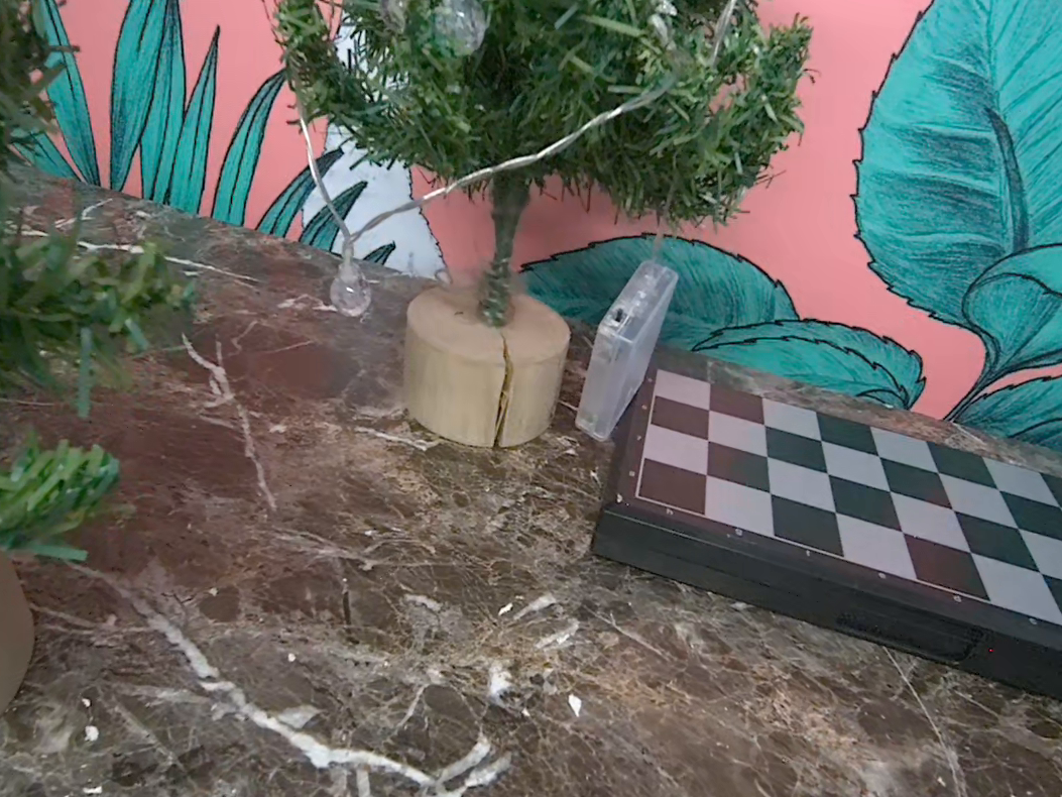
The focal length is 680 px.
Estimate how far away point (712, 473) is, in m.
0.343
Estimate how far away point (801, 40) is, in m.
0.278
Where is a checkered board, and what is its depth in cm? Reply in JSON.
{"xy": [991, 565], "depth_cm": 31.9}
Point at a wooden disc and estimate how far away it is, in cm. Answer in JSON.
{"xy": [481, 376], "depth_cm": 35.8}
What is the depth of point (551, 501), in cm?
35.4
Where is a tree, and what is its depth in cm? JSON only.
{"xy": [595, 2], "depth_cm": 21.1}
